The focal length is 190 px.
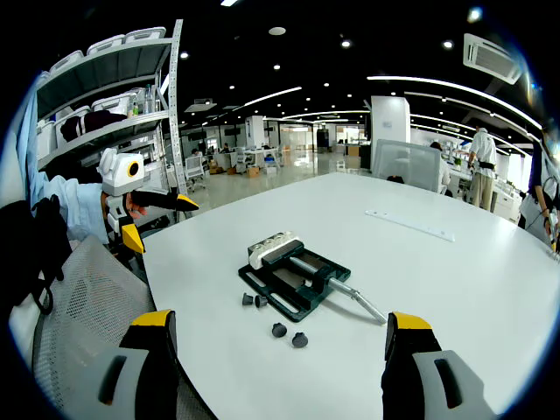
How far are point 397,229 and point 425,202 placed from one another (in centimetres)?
36.2

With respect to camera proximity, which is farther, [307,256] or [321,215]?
[321,215]

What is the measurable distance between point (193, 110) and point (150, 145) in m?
3.269

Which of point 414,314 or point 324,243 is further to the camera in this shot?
point 324,243

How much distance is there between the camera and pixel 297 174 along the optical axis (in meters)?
4.244

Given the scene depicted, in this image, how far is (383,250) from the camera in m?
0.348

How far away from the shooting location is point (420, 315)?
18.8 centimetres

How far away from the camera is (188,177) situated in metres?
3.742

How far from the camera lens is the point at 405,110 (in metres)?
3.298

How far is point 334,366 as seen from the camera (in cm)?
15.4

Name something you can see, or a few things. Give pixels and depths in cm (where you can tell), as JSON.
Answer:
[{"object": "mesh chair", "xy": [79, 306]}, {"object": "vise", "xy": [298, 280], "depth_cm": 26.0}]

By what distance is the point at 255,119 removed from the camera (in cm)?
493.2

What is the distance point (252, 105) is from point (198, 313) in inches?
239.32

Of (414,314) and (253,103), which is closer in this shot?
(414,314)

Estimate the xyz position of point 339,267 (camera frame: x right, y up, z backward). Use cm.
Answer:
(9.7, -7.6, -30.1)

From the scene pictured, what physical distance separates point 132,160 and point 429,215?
0.790 m

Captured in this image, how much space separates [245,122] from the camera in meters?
5.129

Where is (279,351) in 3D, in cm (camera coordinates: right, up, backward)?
(-0.3, -15.1, -18.0)
